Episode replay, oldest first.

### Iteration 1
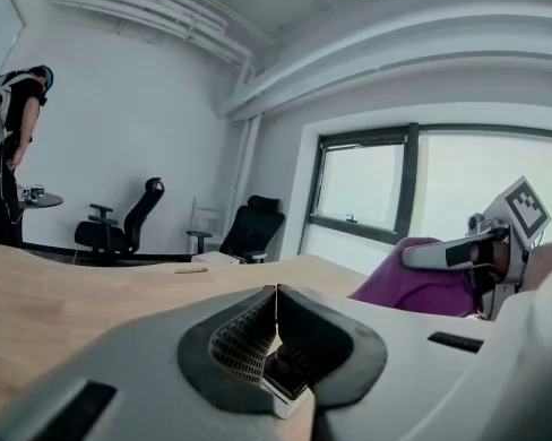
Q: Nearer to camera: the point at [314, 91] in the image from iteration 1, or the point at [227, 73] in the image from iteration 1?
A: point at [314, 91] in the image from iteration 1

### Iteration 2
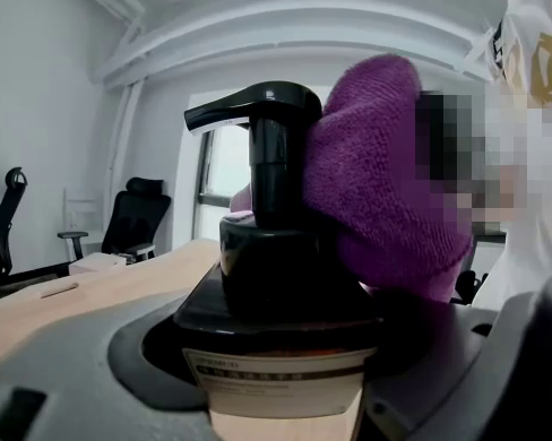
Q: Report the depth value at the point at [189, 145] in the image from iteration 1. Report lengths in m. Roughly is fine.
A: 1.8
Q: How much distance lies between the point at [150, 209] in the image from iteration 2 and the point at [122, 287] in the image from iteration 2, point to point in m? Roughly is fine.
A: 1.0
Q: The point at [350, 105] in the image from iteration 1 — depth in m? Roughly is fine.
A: 1.1
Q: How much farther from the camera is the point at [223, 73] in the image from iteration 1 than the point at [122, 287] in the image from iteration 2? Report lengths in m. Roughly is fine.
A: 1.4
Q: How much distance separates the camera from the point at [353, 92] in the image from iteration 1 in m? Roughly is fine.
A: 1.1
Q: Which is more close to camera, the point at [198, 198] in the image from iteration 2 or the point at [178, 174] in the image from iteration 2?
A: point at [178, 174] in the image from iteration 2
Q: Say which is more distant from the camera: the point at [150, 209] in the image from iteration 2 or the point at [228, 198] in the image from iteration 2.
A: point at [228, 198] in the image from iteration 2
